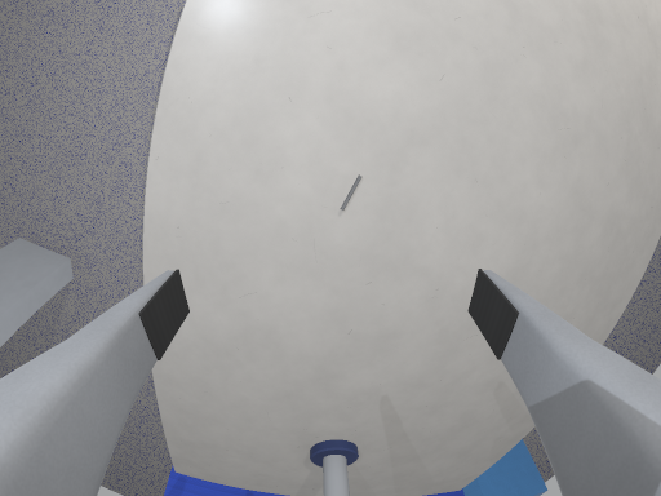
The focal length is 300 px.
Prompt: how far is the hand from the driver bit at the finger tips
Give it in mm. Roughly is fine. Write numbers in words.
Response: one hundred ninety-eight millimetres

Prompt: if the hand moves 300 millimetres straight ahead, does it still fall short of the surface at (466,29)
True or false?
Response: false

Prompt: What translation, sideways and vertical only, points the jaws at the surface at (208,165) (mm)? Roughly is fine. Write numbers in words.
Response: left: one hundred seventeen millimetres and up: eighteen millimetres

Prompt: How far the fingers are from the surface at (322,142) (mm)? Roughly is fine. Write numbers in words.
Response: two hundred two millimetres

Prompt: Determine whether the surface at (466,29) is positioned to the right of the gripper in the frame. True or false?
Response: true

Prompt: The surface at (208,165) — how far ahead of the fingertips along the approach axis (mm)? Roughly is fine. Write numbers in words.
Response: one hundred ninety-four millimetres

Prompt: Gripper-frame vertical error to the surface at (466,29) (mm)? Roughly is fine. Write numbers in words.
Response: up: one hundred sixty-three millimetres

